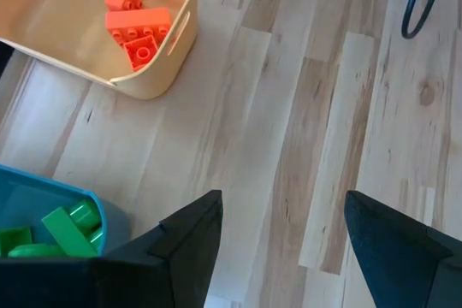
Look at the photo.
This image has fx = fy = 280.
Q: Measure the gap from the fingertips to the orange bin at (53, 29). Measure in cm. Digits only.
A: 36.0
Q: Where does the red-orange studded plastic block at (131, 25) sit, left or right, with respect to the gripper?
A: left
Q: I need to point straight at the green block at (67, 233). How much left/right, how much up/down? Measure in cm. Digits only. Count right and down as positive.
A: -18.4, 9.1
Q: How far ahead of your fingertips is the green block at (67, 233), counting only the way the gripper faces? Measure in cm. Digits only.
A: 10.7
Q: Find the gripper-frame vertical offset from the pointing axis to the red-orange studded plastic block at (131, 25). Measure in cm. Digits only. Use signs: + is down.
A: -8.7
